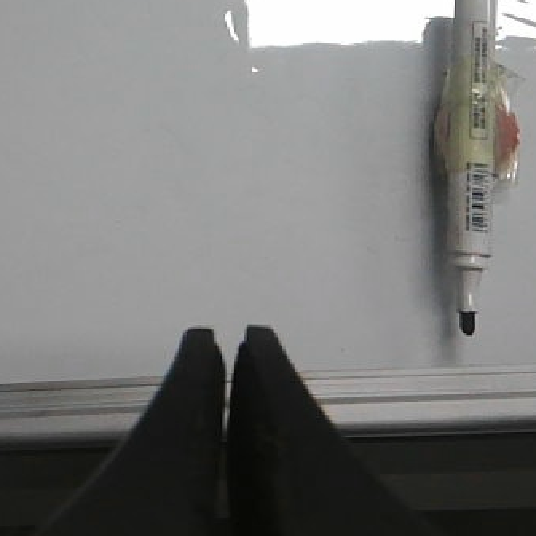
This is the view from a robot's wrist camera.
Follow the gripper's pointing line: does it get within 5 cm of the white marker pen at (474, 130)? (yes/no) No
